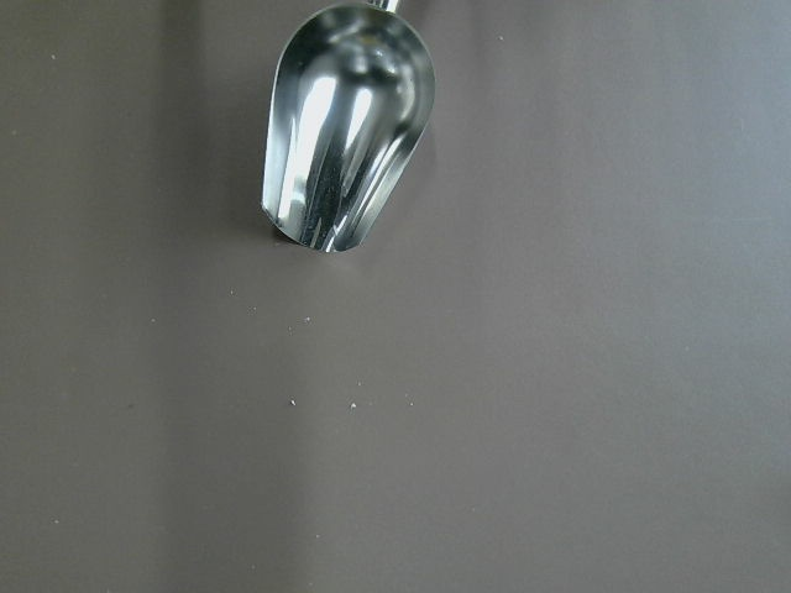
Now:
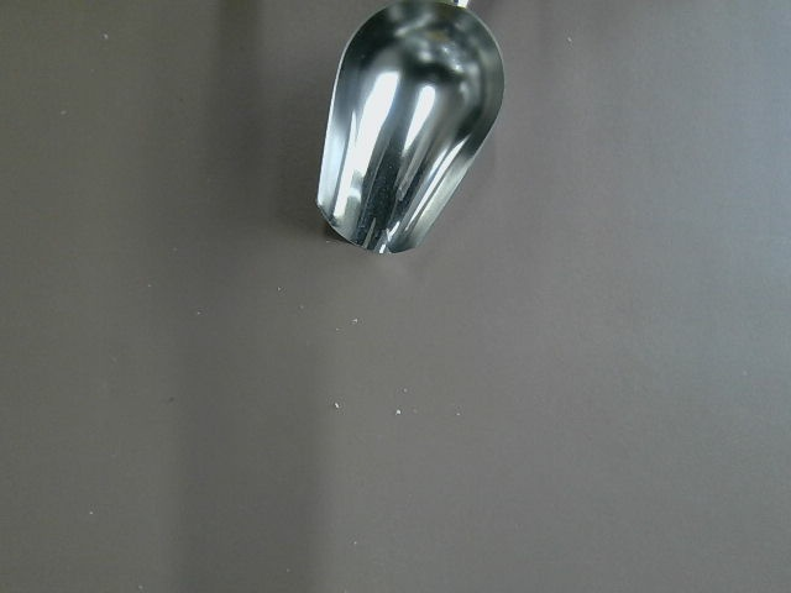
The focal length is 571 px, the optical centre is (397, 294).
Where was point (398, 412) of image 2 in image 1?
[353, 405]
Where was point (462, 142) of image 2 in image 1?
[399, 141]
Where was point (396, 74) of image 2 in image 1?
[333, 79]
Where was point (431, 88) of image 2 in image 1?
[368, 90]
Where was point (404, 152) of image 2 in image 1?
[345, 153]
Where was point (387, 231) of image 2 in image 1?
[334, 230]
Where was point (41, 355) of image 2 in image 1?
[1, 368]
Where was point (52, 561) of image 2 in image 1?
[20, 571]
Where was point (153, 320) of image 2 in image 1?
[110, 329]
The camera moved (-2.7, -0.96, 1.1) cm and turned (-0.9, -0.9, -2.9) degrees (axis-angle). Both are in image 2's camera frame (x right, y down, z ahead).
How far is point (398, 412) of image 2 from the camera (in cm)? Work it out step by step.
Same point in image 1: (353, 405)
Lens distortion: small
Corrected for the turn = (353, 405) rotated by (0.9, 0.9, 2.9) degrees = (357, 393)
Shift in x = 357 − 398 = -41 px
Pixels from centre = 357 − 397 = -40 px
Depth = (focal length × move right − pixels from centre × move ahead) ÷ shift = (571 × (-2.7) − (-40) × 1.1) ÷ (-41) = (-1541.7 − (-44)) ÷ (-41) = -1497.7 ÷ (-41) = 36.5 cm
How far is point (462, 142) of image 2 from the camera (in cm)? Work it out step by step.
Same point in image 1: (399, 141)
Lens distortion: small
Corrected for the turn = (399, 141) rotated by (0.9, 0.9, 2.9) degrees = (416, 132)
Shift in x = 416 − 462 = -46 px
Pixels from centre = 416 − 397 = 19 px
Depth = (focal length × move right − pixels from centre × move ahead) ÷ shift = (571 × (-2.7) − 19 × 1.1) ÷ (-46) = (-1541.7 − 20.9) ÷ (-46) = -1562.6 ÷ (-46) = 34.0 cm
